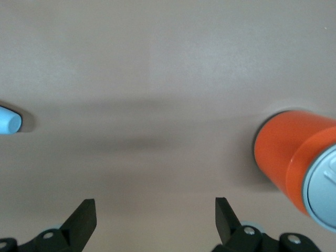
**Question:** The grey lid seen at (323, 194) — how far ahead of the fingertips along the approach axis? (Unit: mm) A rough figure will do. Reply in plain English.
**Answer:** The grey lid seen at (323, 194): 137 millimetres.

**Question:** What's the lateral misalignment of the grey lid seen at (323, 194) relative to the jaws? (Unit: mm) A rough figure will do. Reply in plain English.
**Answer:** That's 248 millimetres to the right.

